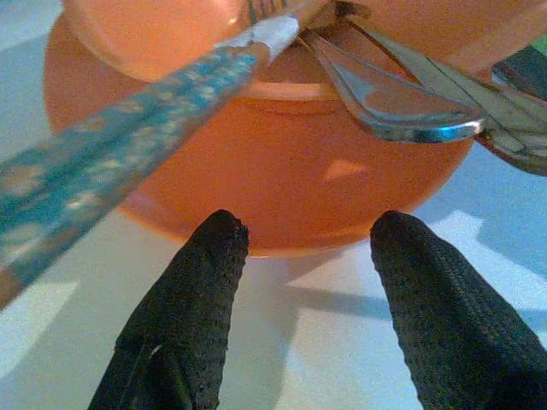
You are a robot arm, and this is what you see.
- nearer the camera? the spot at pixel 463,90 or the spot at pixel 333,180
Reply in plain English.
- The spot at pixel 463,90 is closer.
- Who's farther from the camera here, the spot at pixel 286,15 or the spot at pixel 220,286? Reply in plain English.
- It would be the spot at pixel 286,15.
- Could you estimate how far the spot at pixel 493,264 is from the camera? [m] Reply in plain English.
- I'd estimate 0.131 metres.
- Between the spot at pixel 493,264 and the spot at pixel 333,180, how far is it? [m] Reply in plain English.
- Straight line: 0.069 metres.
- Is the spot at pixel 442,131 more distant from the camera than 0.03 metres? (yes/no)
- Yes.
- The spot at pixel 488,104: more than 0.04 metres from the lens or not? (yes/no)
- Yes.
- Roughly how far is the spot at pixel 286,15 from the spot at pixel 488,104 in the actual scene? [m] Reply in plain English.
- Just about 0.061 metres.
